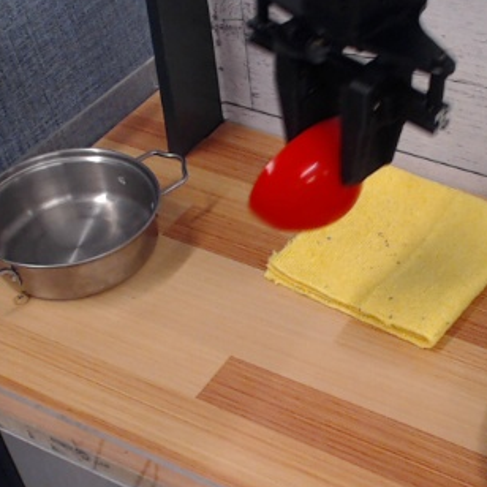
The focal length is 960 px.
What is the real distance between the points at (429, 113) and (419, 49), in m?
0.024
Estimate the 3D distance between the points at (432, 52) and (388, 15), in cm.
2.6
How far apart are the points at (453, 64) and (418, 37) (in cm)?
2.2
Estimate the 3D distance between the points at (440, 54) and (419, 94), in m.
0.019
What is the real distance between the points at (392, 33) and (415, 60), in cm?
2.0
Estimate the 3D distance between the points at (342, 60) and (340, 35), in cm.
2.2
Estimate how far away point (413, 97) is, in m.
0.373
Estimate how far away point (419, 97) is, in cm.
37.3
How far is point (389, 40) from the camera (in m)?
0.367
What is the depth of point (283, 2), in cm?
38.4
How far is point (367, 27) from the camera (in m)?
0.366
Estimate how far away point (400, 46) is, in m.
0.364
